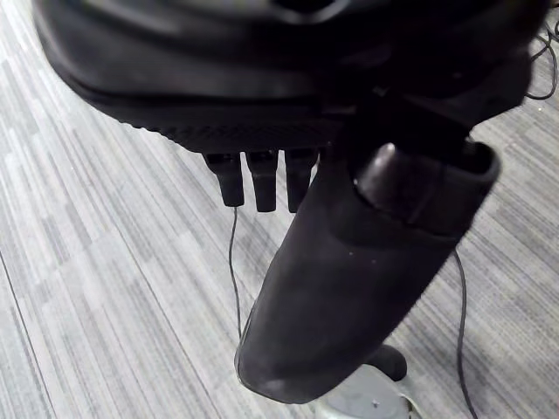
Give the depth of pixel (61, 363) relative to the camera. Round it. Answer in a sentence.
Pixel (61, 363) sits about 0.66 m away.

Give the depth of pixel (355, 297) relative to the camera. Round it. Answer in a sentence.
Pixel (355, 297) sits about 0.06 m away.

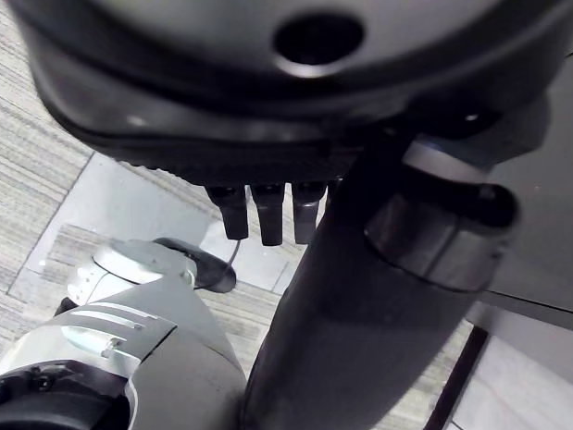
Give the depth of pixel (206, 62) relative to the camera. Round it. Answer in a sentence.
Pixel (206, 62) sits about 0.05 m away.

Give the depth of pixel (268, 266) relative to the camera. Round it. Answer in a sentence.
Pixel (268, 266) sits about 0.69 m away.

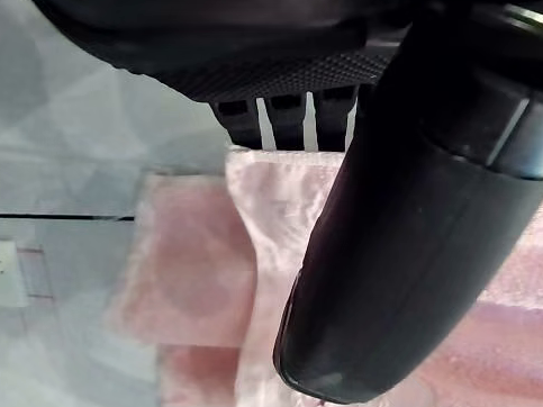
Give the depth of pixel (389, 333) relative to the camera. Round it. Answer in a sentence.
Pixel (389, 333) sits about 0.06 m away.

Give the depth of pixel (510, 25) relative to the camera. Round it. Answer in a sentence.
Pixel (510, 25) sits about 0.04 m away.

